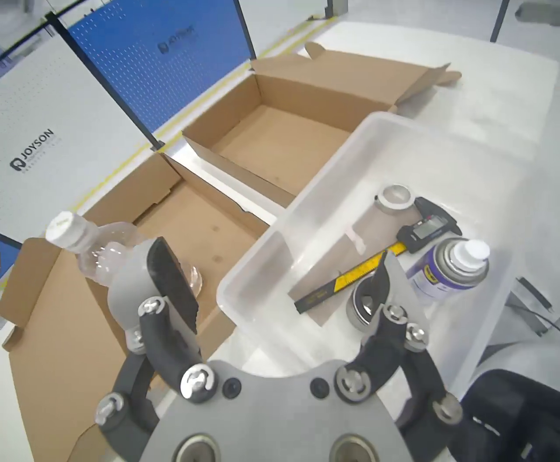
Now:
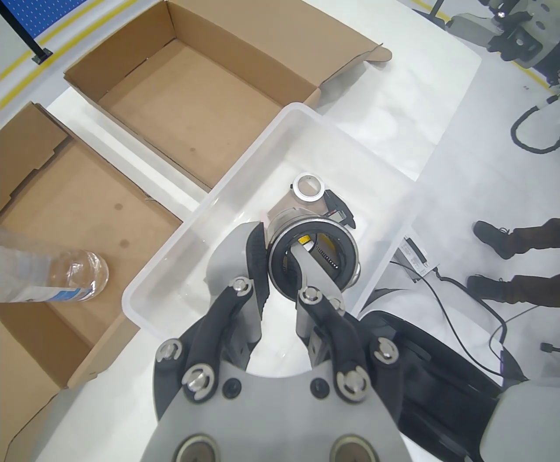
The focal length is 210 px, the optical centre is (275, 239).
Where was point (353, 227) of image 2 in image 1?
[459, 234]
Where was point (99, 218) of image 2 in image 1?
[199, 239]
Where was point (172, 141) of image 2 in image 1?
[260, 175]
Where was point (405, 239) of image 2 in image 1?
[517, 280]
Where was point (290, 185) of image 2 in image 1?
[375, 197]
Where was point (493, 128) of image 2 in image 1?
out of view
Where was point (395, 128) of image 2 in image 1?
[484, 134]
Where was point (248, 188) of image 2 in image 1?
[331, 202]
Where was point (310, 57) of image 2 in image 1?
[381, 87]
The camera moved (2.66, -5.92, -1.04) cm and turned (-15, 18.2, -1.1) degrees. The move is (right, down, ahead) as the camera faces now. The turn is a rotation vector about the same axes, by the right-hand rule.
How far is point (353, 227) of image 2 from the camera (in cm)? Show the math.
Match in image 1: (459, 234)
Lens distortion: too large to triangulate
Depth: about 32.2 cm
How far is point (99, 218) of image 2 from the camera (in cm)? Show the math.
Match in image 1: (199, 239)
Lens distortion: too large to triangulate
Depth: about 29.7 cm
